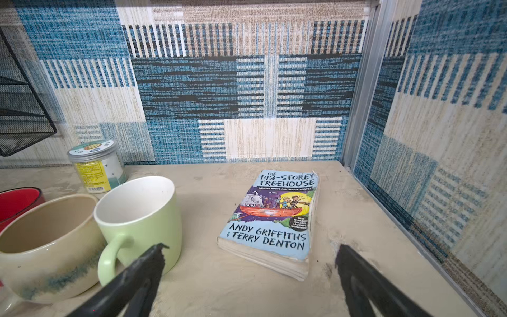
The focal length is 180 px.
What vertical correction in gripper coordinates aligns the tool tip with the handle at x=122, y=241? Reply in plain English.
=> It's 2.4 inches down in the gripper's frame.
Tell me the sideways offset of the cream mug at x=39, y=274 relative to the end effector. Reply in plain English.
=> About 8.0 inches left.
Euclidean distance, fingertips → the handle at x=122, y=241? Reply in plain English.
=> Something like 6.0 inches.
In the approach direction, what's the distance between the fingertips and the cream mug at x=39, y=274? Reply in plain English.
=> About 1.8 inches along the axis.
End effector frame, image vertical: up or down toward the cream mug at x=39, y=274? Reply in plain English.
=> Down, in the camera frame.
